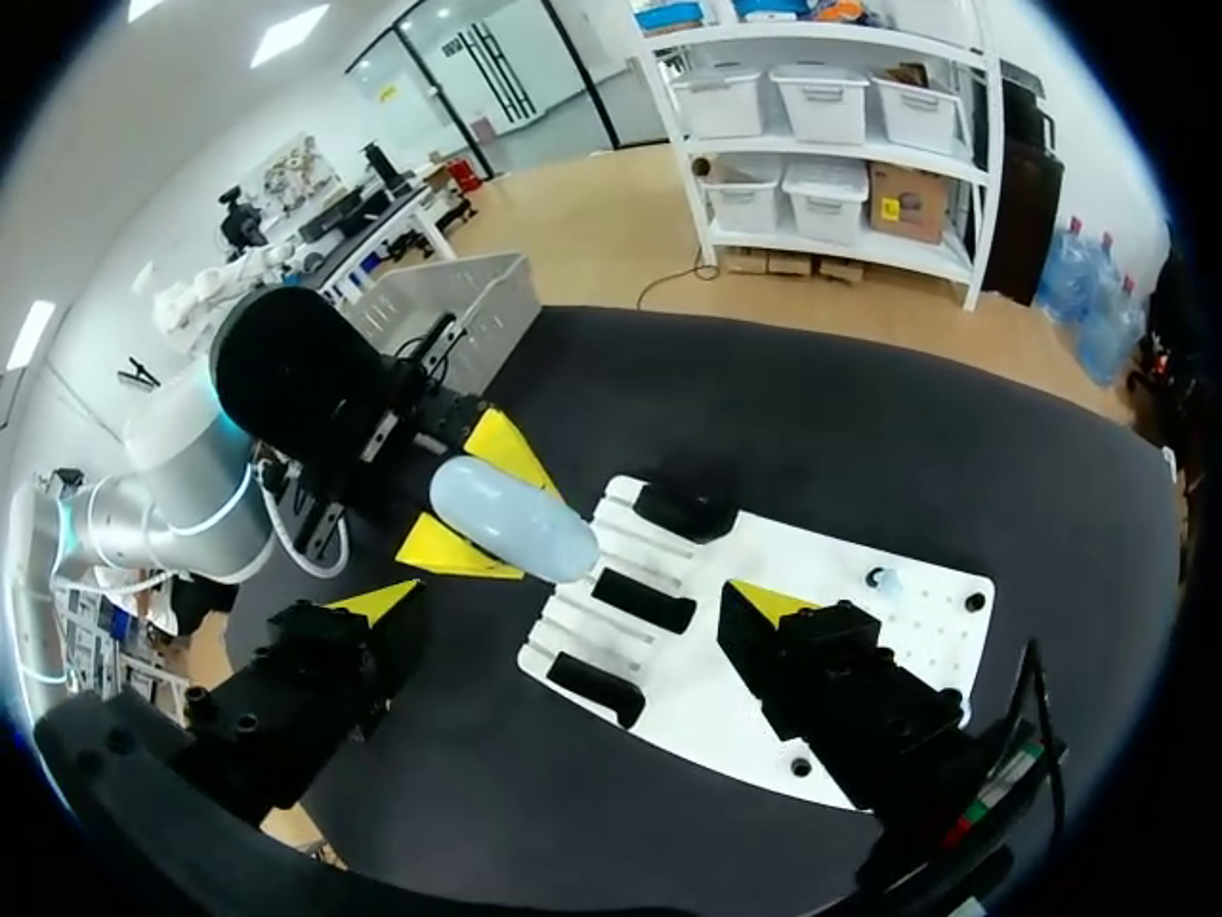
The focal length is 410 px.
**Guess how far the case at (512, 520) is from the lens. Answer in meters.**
I'd say 0.105 m.

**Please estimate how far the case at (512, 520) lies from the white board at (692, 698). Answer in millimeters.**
I get 177 mm.

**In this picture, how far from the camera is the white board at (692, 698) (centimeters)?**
19.7 cm, roughly.

